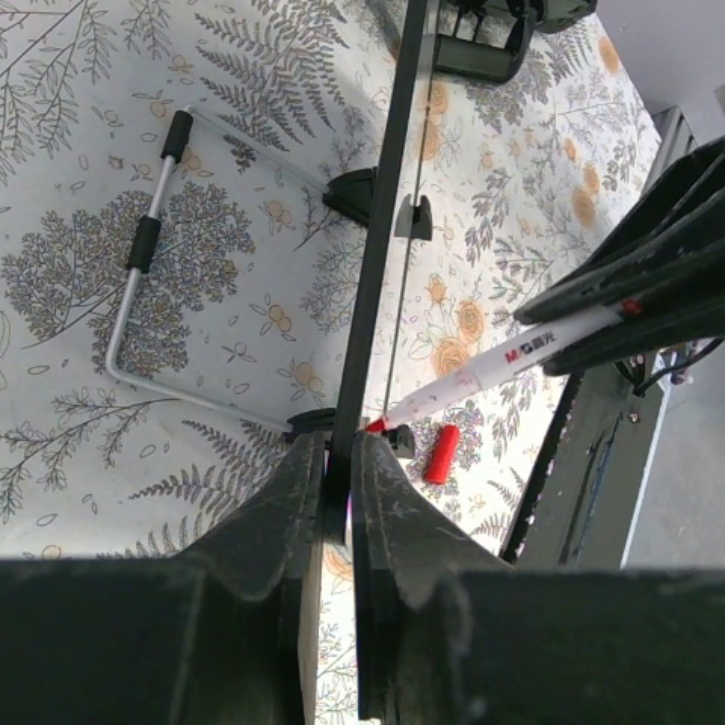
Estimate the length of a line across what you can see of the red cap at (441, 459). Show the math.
Actual size ~ 3.9 cm
Endpoints: (433, 482), (454, 427)
Size in the image = sqrt((454 - 433)**2 + (482 - 427)**2) = 59 px
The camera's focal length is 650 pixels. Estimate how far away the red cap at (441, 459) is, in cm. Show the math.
Depth = focal length * actual size / size in the image = 650 * 3.9 / 59 = 43.0 cm
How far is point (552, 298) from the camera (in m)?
0.181
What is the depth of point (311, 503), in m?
0.098
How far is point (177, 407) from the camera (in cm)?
31.1
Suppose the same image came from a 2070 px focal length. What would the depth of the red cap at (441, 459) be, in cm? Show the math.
Depth = focal length * actual size / size in the image = 2070 * 3.9 / 59 = 136.8 cm
